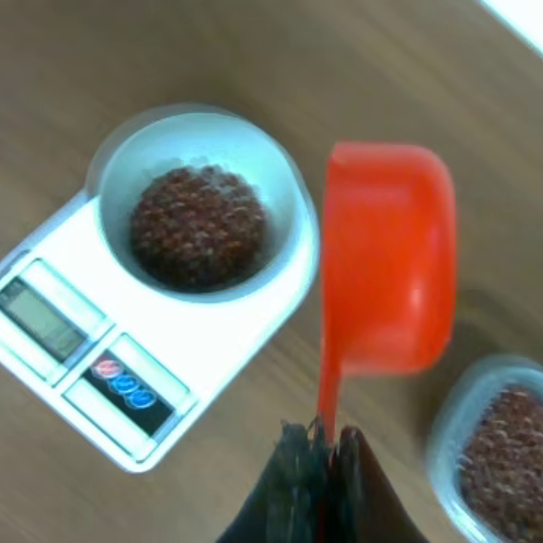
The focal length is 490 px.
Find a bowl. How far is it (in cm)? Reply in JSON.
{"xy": [186, 134], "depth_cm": 30.7}
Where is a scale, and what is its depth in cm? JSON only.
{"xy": [128, 349], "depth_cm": 31.9}
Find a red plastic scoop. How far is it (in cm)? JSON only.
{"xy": [380, 272], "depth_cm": 11.3}
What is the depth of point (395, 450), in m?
0.370
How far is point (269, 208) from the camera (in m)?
0.338
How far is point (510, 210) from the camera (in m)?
0.448
